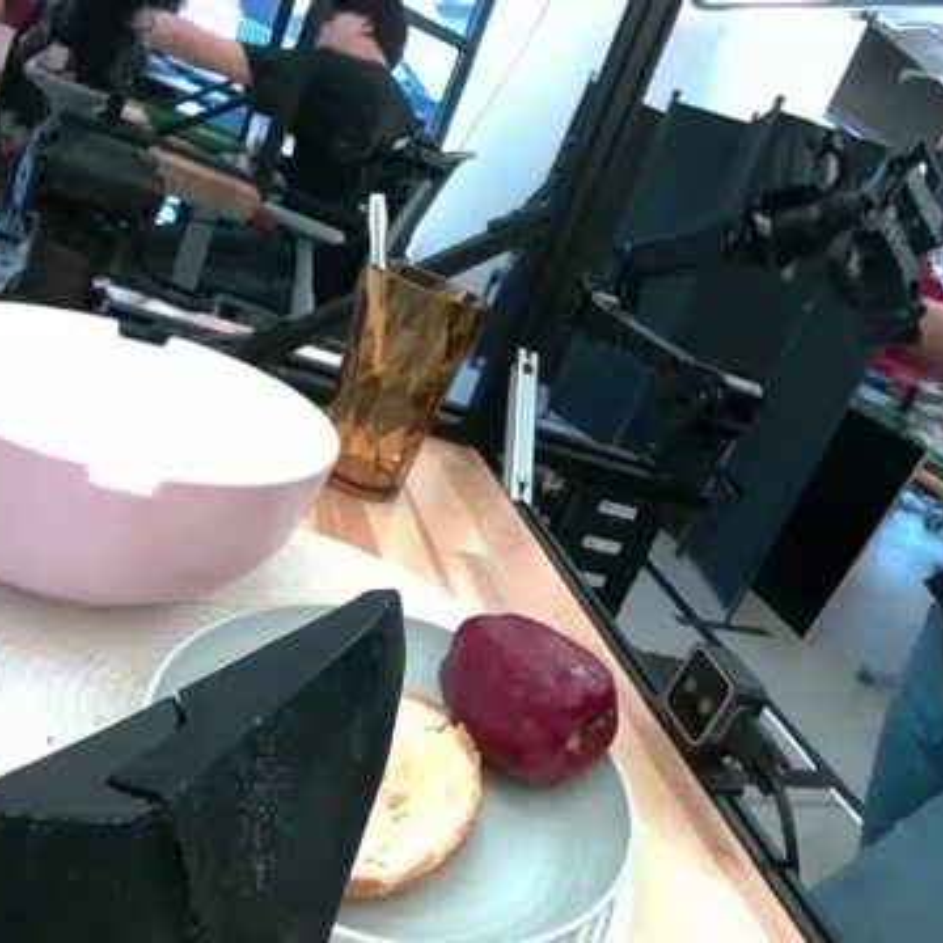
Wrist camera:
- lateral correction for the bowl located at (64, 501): Left
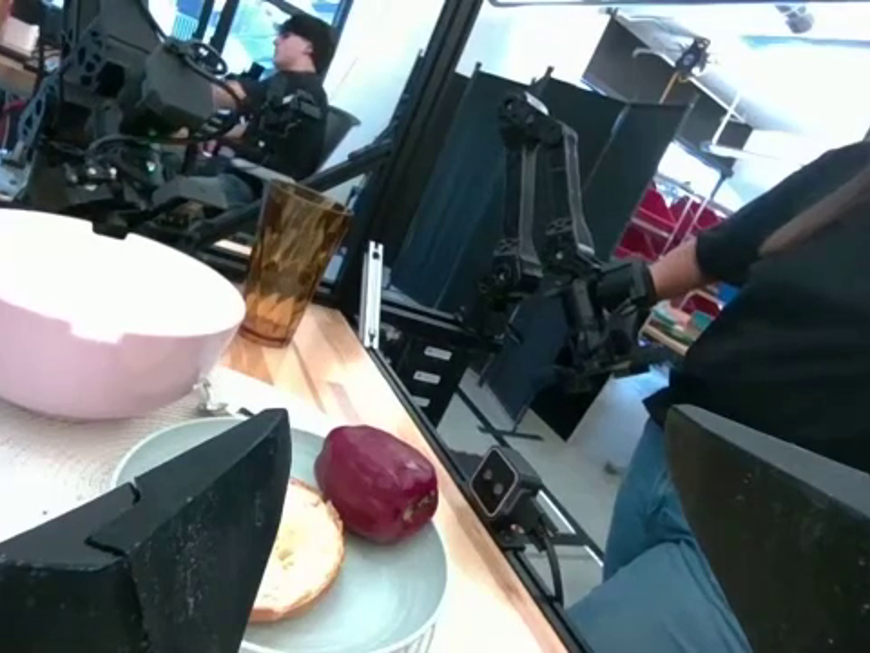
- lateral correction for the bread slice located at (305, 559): Left
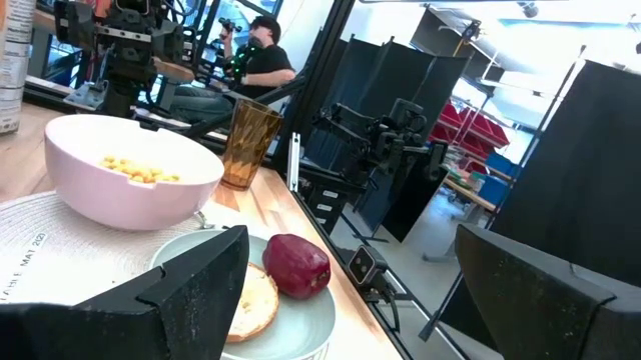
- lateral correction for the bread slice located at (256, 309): Left
